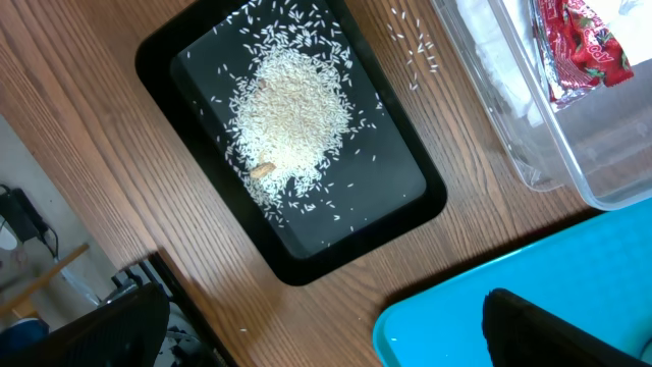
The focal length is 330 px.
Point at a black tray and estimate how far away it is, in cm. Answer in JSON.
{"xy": [409, 194], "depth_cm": 34.5}
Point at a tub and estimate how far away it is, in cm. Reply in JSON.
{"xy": [571, 153], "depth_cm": 23.1}
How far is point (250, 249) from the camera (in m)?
0.372
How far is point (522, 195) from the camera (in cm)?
34.1
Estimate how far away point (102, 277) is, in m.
1.369
